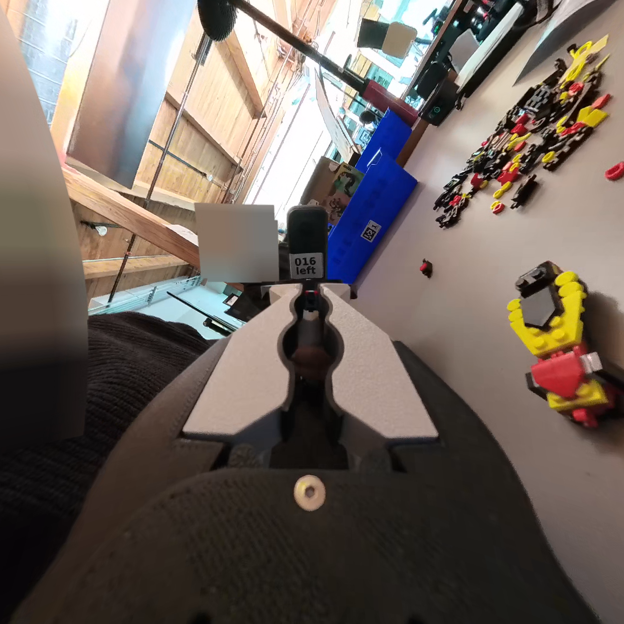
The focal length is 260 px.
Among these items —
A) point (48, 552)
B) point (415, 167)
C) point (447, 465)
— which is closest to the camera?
point (447, 465)

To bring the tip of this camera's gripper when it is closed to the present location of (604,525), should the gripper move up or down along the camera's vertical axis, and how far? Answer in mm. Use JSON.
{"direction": "down", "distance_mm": 83}

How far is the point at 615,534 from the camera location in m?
0.081

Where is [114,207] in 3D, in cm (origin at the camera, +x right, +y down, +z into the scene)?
(-149.4, -79.1, 198.1)

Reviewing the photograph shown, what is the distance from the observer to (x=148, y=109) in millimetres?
2047

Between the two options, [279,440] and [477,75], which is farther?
[477,75]

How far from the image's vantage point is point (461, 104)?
0.522 metres

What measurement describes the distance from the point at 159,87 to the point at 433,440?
9.500 feet

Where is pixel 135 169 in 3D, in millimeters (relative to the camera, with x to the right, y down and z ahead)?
(-1444, -1167, 2144)

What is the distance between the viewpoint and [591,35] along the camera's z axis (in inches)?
9.10

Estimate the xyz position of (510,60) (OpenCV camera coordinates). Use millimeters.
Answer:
(299, -378, 394)

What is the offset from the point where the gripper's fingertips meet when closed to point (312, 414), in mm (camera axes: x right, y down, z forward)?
(0, 116, 109)

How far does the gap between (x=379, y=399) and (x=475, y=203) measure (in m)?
0.286

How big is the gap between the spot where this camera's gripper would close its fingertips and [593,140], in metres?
0.205

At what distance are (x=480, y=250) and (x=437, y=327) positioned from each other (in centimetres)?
7.4

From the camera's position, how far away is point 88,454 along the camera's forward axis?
0.174 m

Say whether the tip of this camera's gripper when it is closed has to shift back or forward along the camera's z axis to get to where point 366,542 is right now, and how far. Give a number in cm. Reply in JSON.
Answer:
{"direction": "back", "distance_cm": 10.9}

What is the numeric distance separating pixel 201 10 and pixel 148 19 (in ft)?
3.324

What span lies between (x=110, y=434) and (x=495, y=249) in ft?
1.048

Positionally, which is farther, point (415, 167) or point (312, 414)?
point (415, 167)

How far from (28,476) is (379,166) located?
61.6cm

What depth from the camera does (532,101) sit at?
242 mm

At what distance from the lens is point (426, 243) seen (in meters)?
0.335

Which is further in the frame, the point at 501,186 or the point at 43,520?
the point at 501,186

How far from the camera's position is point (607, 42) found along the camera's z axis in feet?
0.681

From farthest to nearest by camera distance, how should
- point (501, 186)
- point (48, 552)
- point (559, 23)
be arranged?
point (559, 23) → point (501, 186) → point (48, 552)

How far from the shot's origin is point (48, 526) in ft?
0.472
